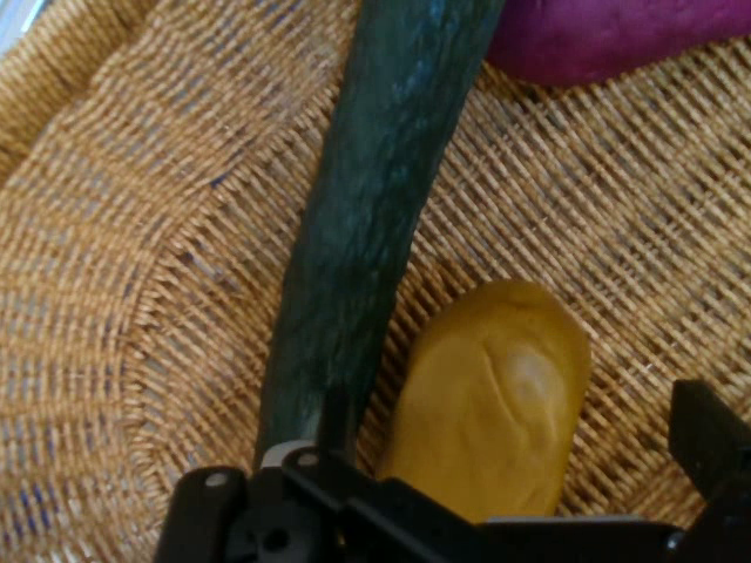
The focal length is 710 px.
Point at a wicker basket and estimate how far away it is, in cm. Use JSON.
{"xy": [106, 294], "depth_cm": 25.8}
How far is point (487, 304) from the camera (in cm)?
19.7
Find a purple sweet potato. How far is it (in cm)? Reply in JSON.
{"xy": [610, 35], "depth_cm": 20.6}
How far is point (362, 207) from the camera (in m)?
0.20
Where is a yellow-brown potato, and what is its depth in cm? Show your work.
Pixel: (499, 400)
Opposite edges: (406, 375), (576, 423)
Size in pixels = sqrt((576 - 406)^2 + (423 - 375)^2) = 177 px
True size ≈ 4.6 cm
Distance = focal length * true size / size in pixels = 710 * 4.6 / 177 = 18.5 cm
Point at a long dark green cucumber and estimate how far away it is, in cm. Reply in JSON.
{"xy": [376, 199], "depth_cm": 20.1}
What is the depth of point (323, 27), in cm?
24.2
